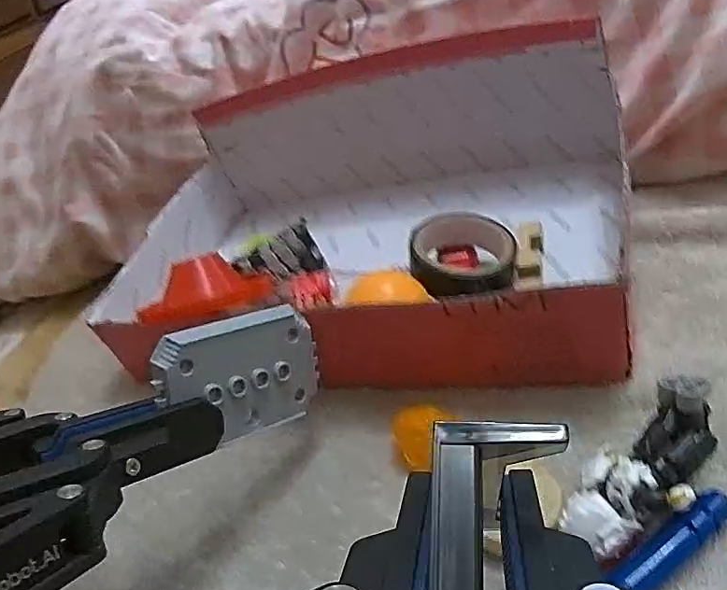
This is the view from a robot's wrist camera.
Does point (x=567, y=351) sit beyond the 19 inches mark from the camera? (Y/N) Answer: N
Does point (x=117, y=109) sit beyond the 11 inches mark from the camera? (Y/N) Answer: Y
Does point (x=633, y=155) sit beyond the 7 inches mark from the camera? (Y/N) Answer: Y
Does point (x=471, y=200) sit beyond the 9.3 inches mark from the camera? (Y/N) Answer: Y
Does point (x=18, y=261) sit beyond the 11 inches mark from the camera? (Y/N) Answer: Y
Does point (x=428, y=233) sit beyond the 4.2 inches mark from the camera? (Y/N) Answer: Y
